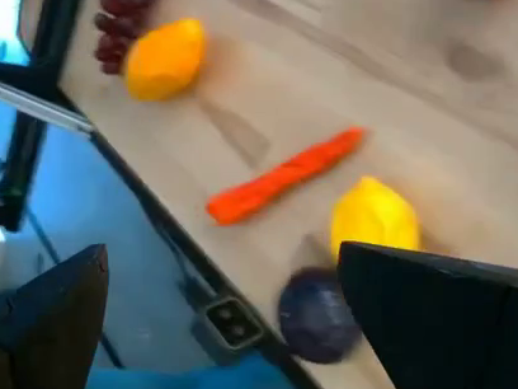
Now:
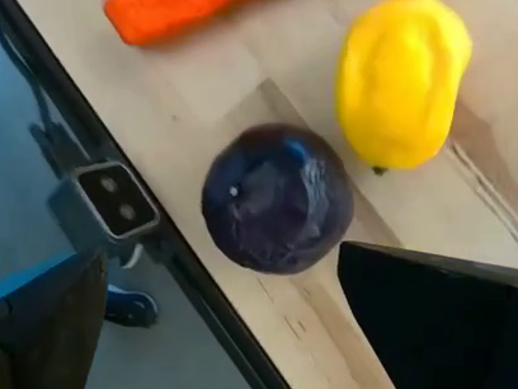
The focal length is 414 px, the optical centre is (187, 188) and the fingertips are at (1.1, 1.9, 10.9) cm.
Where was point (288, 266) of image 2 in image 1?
[333, 357]
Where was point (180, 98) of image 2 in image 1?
[259, 250]
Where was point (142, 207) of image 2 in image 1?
[249, 326]
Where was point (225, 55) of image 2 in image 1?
[281, 221]
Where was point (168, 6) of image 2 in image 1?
[240, 201]
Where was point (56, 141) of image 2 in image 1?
[191, 290]
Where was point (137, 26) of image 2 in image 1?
[225, 214]
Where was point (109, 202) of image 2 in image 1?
[226, 326]
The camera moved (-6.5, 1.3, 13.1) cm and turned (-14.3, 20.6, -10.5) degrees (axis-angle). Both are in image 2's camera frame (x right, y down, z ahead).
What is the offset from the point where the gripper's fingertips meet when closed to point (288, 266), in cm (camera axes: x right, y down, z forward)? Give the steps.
Same point in image 1: (333, 357)
Lens distortion: small
With the camera's turn undone = (333, 357) rotated by (14.3, -20.6, 10.5) degrees = (154, 248)
Disparity in x = 154 − 288 = -134 px
Pixels from centre = 154 − 187 = -33 px
Depth = (focal length × move right − pixels from centre × move ahead) ÷ disparity = (414 × (-6.5) − (-33) × 13.1) ÷ (-134) = (-2691 − (-432.3)) ÷ (-134) = -2258.7 ÷ (-134) = 16.9 cm
Right of the camera = (x − centre x) × depth ÷ focal length = (288 − 187) × 16.9 ÷ 414 = 4.1 cm
Down from the camera = (y − centre y) × depth ÷ focal length = (266 − 188) × 16.9 ÷ 414 = 3.2 cm
From the fingertips = (right, down, depth) − fingertips = (4.1, 3.2, 16.9) − (1.1, 1.9, 10.9) = (3.0, 1.3, 6.0) cm
Would the fingertips close on that exact spot? no
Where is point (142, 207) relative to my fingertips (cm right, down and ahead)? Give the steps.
Same point in image 1: (249, 326)
Lens distortion: small
With the camera's turn undone = (249, 326) rotated by (14.3, -20.6, 10.5) degrees = (83, 214)
Disparity in x = 83 − 142 = -59 px
Pixels from centre = 83 − 187 = -104 px
Depth = (focal length × move right − pixels from centre × move ahead) ÷ disparity = (414 × (-6.5) − (-104) × 13.1) ÷ (-59) = (-2691 − (-1362.4)) ÷ (-59) = -1328.6 ÷ (-59) = 22.5 cm
Right of the camera = (x − centre x) × depth ÷ focal length = (142 − 187) × 22.5 ÷ 414 = -2.4 cm
Down from the camera = (y − centre y) × depth ÷ focal length = (207 − 188) × 22.5 ÷ 414 = 1.0 cm
From the fingertips = (right, down, depth) − fingertips = (-2.4, 1.0, 22.5) − (1.1, 1.9, 10.9) = (-3.5, -0.9, 11.6) cm
Would the fingertips close on that exact spot? no
